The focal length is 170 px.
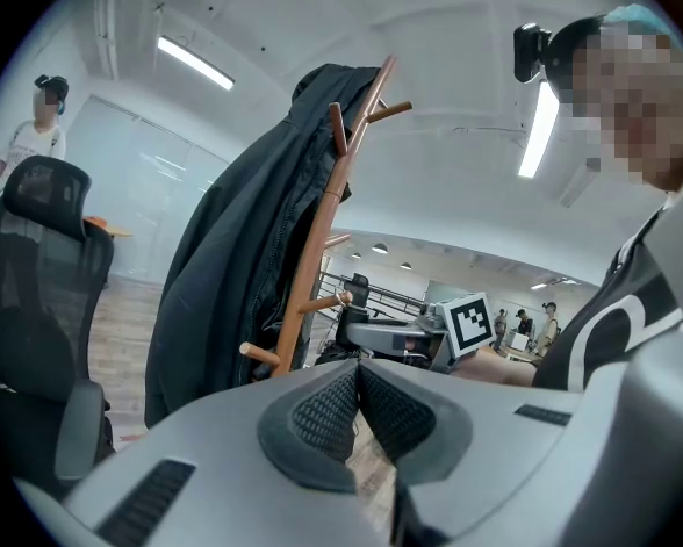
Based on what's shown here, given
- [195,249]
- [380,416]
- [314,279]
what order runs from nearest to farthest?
[380,416]
[195,249]
[314,279]

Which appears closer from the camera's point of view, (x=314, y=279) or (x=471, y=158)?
(x=314, y=279)

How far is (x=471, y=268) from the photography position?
380.1cm

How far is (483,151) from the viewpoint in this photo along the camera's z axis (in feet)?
6.34

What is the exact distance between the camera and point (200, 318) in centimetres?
19.6

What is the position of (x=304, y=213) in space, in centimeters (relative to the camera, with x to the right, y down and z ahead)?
(-5.9, -9.7, 27.2)

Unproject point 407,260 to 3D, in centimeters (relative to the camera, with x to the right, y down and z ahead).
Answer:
(180.8, -35.7, 462.2)

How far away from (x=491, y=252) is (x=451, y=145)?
191.4cm

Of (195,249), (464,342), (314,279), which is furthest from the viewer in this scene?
(314,279)

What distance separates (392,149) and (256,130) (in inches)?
106.75

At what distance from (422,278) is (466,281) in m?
1.16

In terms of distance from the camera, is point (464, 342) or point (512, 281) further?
point (512, 281)

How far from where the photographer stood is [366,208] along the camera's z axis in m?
3.77

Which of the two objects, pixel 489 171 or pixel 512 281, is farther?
pixel 512 281

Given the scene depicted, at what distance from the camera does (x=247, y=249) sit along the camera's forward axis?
25.8 centimetres

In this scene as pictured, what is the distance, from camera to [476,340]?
0.557ft

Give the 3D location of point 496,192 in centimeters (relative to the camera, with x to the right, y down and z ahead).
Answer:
(272.7, -146.9, 228.6)

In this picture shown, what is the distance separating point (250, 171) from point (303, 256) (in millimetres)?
157

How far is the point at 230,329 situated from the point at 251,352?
0.265 ft

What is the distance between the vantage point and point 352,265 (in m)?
5.17

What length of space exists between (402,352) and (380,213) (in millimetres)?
3717

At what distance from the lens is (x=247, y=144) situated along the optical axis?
9.234 ft

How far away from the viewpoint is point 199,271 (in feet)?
0.62
